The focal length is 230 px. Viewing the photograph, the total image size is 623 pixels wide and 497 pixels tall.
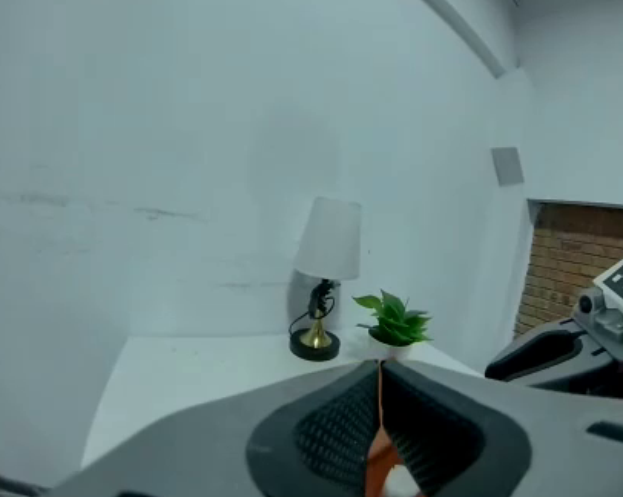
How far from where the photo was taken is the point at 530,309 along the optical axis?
0.932 meters

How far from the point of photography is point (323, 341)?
1.898 feet

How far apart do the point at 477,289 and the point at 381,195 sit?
0.858m

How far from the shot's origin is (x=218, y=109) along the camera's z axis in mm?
510

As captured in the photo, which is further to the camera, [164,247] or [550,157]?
[550,157]

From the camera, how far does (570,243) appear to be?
2.460 ft

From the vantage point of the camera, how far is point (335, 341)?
60.1 centimetres

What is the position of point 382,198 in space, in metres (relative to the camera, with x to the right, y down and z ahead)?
(0.227, -0.165, 0.719)

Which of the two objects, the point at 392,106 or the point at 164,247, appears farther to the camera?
the point at 392,106

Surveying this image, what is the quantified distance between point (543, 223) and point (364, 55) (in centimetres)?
129.7

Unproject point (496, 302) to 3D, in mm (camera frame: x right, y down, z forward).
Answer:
(976, 307, 969)

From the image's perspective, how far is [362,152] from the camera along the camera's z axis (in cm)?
66.5

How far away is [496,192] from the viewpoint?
39.37 inches

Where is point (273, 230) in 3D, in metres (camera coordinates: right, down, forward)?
(-0.097, -0.045, 0.611)

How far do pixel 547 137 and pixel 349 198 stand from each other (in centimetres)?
120.9

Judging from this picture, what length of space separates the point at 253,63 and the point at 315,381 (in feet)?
2.259

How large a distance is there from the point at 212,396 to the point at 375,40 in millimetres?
1055

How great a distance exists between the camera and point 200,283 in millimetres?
563

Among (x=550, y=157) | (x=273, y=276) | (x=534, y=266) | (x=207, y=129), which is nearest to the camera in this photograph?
(x=207, y=129)

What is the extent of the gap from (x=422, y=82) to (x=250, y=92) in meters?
0.643

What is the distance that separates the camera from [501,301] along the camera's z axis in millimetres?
947

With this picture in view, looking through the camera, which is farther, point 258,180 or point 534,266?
point 534,266

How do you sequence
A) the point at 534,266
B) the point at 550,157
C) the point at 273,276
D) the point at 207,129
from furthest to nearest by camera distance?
the point at 534,266 > the point at 550,157 > the point at 273,276 > the point at 207,129
